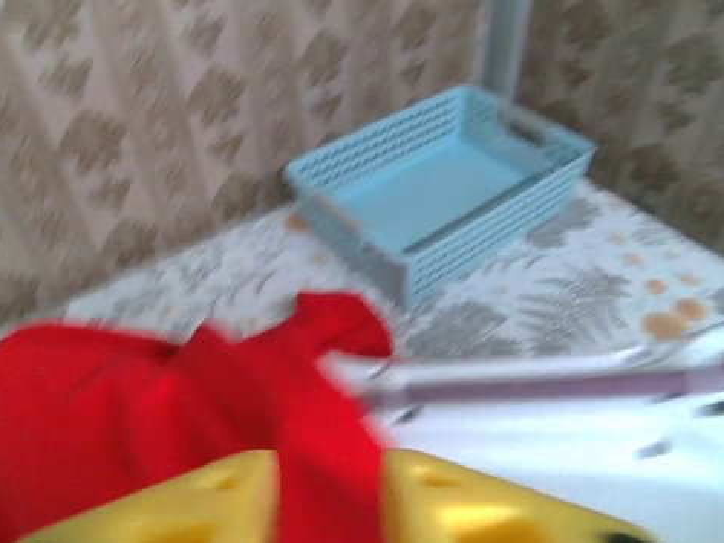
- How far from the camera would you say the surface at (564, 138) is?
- 70.2 centimeters.
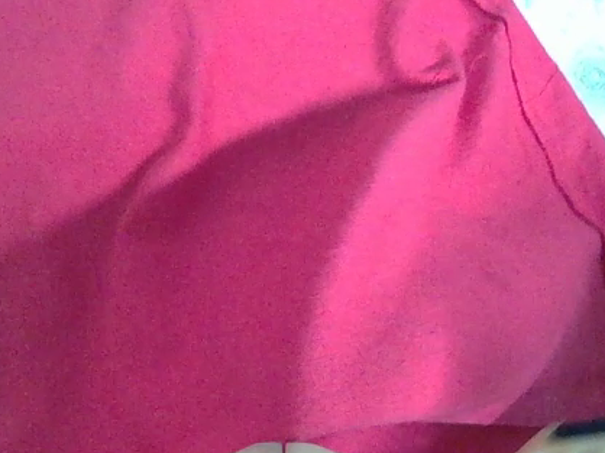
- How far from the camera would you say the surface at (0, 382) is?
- 19.9 centimeters.
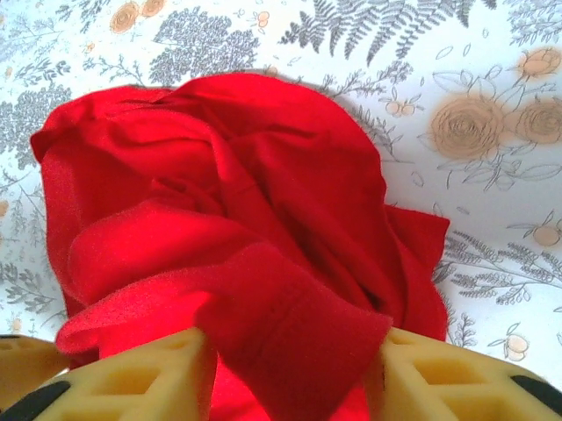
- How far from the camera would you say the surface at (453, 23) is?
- 23.2 centimeters.
